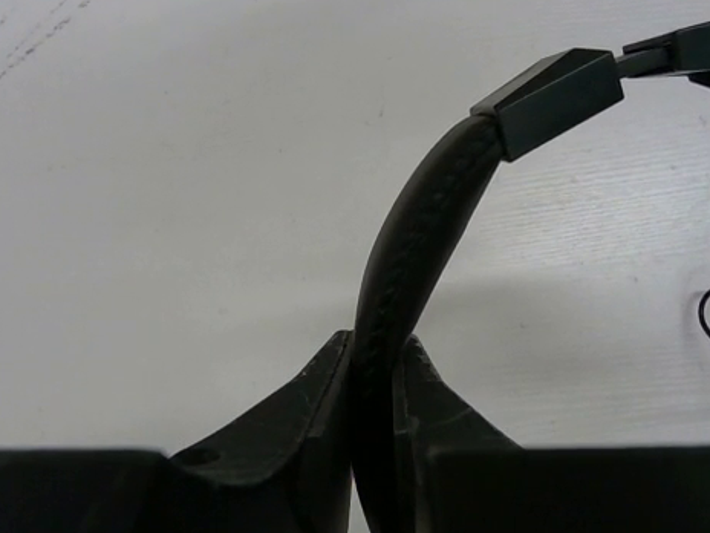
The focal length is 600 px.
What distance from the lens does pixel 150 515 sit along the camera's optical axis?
0.03m

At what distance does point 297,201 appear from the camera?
430mm

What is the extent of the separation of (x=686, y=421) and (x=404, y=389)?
35.0cm

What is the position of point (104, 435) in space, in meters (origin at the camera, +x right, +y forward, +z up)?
(-0.178, 0.442, -0.122)

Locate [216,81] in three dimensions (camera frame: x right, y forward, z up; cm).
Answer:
(-9.9, 44.7, 13.3)

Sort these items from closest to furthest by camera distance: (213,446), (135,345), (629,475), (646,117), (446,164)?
(629,475) < (213,446) < (446,164) < (646,117) < (135,345)

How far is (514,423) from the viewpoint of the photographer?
1.289 ft

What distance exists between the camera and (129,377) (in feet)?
1.45

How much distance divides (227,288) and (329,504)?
1.181 feet

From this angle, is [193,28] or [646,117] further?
[193,28]

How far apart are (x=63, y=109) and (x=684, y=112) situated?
0.45m

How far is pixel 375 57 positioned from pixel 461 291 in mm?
177

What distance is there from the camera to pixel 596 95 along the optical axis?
100mm

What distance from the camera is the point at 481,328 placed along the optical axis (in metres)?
0.40

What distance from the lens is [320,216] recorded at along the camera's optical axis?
1.399 feet

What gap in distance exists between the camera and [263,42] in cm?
44.3

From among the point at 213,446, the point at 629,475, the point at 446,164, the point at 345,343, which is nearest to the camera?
the point at 629,475

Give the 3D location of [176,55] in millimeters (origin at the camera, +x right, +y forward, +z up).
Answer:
(-130, 453, 154)

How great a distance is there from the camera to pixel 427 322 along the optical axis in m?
0.41

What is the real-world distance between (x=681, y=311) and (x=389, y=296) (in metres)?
0.34

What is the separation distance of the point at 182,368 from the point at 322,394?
0.36 meters

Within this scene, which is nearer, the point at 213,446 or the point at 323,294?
the point at 213,446

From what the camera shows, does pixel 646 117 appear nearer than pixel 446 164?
No
